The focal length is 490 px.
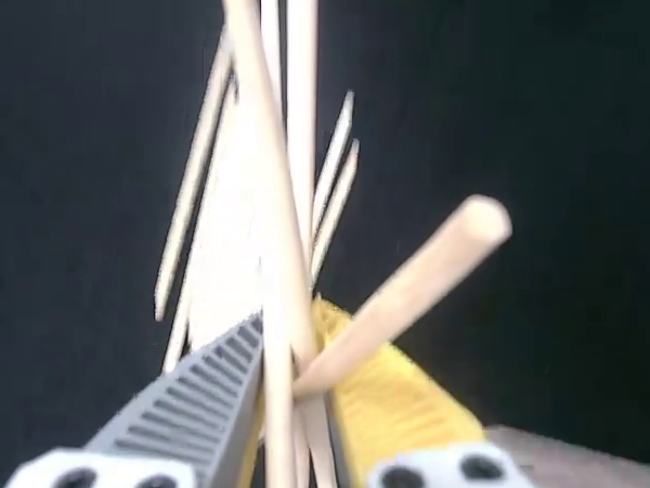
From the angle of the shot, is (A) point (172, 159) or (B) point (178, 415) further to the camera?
(A) point (172, 159)

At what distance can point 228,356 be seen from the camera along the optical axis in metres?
0.11

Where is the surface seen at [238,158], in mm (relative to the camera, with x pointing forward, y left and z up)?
(303, 53, 53)

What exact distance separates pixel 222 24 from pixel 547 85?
0.21 metres

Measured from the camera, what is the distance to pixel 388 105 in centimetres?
31.3

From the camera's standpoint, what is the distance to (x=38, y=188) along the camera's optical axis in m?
0.30

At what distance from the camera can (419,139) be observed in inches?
12.24

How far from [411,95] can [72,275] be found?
0.776 feet

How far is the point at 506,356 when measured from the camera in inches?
11.66

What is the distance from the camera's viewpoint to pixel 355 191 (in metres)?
0.30

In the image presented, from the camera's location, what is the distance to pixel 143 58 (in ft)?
1.02

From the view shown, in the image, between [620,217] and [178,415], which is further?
[620,217]

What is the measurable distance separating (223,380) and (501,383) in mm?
237

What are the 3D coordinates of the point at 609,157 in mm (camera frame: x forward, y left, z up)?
(314, -179, 54)

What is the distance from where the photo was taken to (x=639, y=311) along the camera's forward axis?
0.30m

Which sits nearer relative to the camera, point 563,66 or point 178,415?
point 178,415

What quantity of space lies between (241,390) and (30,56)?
0.31 m

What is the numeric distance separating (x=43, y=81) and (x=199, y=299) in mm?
171

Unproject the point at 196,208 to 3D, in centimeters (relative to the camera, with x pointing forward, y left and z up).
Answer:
(30.0, 7.9, 2.2)

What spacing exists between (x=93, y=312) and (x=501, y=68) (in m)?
0.29

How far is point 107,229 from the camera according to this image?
11.67 inches
